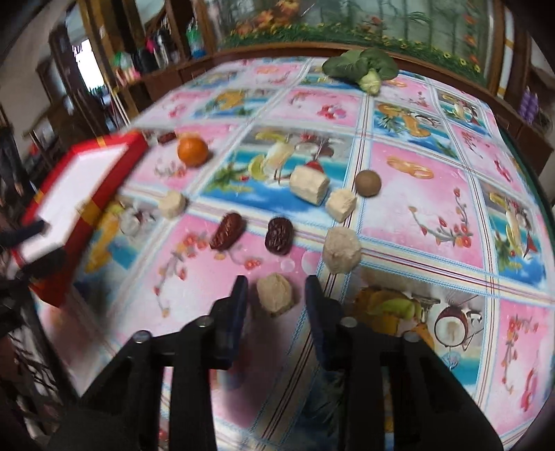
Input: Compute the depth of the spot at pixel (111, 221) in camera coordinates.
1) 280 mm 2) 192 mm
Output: 2
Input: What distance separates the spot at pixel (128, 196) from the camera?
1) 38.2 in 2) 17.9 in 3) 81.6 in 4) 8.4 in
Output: 4
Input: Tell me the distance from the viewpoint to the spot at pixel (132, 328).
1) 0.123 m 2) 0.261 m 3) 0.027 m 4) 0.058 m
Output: 1
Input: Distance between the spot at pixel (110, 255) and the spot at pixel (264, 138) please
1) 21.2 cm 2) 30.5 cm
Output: 1
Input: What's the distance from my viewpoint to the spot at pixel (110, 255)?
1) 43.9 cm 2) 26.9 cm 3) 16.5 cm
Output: 3
